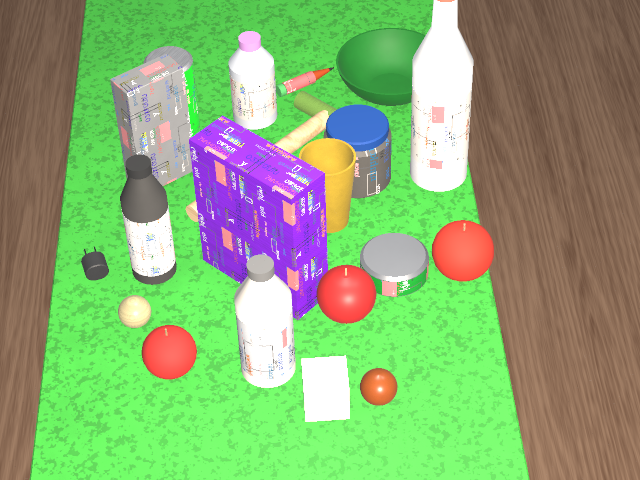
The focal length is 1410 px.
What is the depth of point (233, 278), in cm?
175.8
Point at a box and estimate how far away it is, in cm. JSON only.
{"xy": [154, 117], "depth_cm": 180.6}
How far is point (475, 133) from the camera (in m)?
3.212
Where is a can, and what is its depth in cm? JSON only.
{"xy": [395, 263], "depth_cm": 172.3}
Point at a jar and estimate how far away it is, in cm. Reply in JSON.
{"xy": [366, 145], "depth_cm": 179.6}
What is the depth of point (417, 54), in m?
1.753
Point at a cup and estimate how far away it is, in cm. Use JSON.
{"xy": [337, 177], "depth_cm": 173.7}
